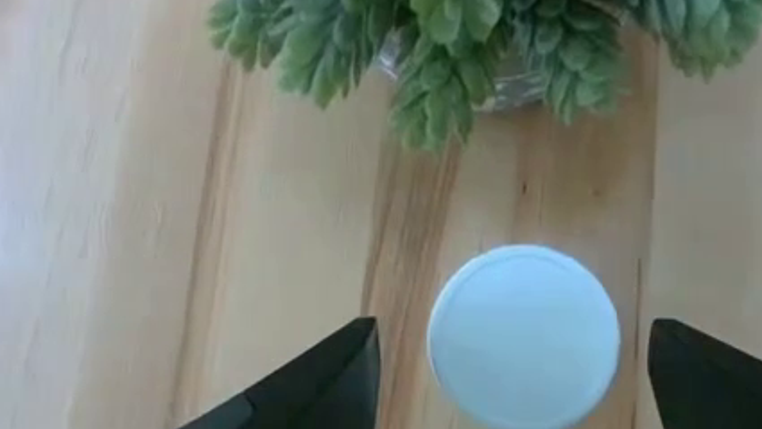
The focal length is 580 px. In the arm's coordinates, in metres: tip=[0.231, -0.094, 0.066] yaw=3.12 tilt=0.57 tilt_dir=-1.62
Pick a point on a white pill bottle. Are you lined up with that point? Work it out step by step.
White pill bottle: at (526, 340)
Going straight down, the gripper lands at: (517, 344)
Gap right in the image ≈ 0.001 m
Gap up in the image ≈ 0.001 m
Image right, in the arm's axes = (cos(yaw), sin(yaw)) = (cos(3.12), sin(3.12)) = (-1.000, 0.022)
Image up, in the arm's axes = (-sin(yaw), cos(yaw)) = (-0.022, -1.000)
Move = gap right × image right + gap up × image up = 0.001 × (-1.000, 0.022) + 0.001 × (-0.022, -1.000) = (-0.001, -0.001) m
Goal = tip + move = (0.231, -0.094) + (-0.001, -0.001) = (0.230, -0.095) m
Distance to move = √((-0.001)² + (-0.001)²) = 0.001 m
Lined up (within 0.02 m)? 0.001 < 0.02, so yes
